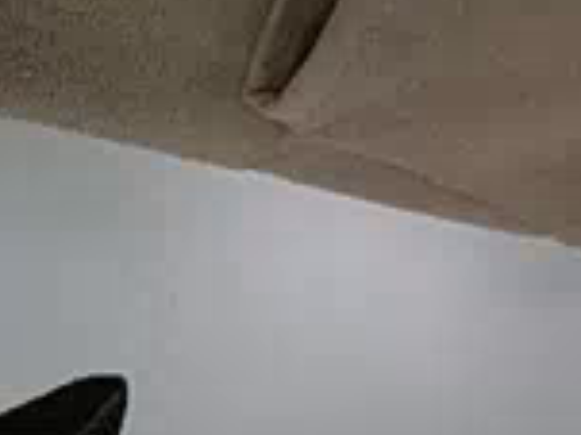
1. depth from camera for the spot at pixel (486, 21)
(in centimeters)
33.4 cm.
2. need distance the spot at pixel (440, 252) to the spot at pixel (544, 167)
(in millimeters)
78 mm.
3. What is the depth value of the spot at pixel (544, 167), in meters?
0.402 m.
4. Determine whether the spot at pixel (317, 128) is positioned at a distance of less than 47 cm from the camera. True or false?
True.
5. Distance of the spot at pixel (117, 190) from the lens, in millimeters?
363 mm.
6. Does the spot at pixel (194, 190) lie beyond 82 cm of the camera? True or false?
False.
